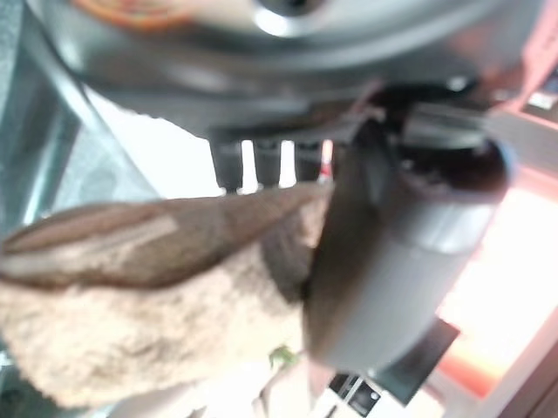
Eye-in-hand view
(1) how far apart pixel (365, 343) and pixel (98, 74)
(a) 0.090 meters (b) 0.051 meters
Solution: a
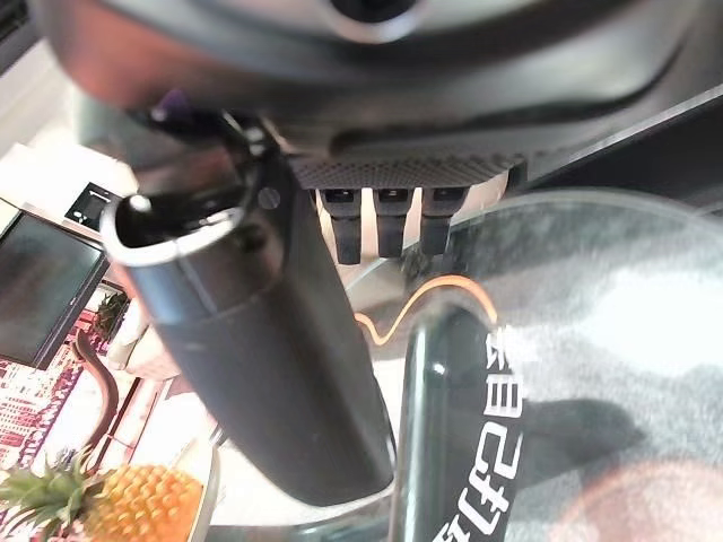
(2) how far apart pixel (662, 426) and pixel (567, 494)
(a) 0.094 meters (b) 0.177 meters (c) 0.049 meters
Solution: c
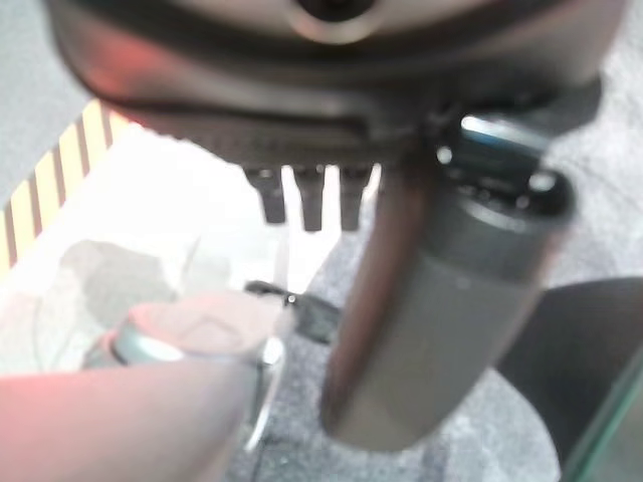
(3) how far apart pixel (620, 145) and pixel (373, 440)
(a) 0.491 meters (b) 0.829 meters
Solution: b
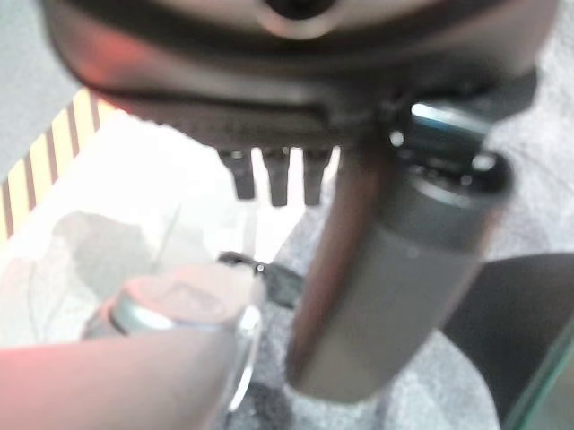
(4) how far apart pixel (347, 226) and pixel (181, 279)
(a) 0.070 meters (b) 0.107 meters (c) 0.165 meters (d) 0.253 meters
Solution: c
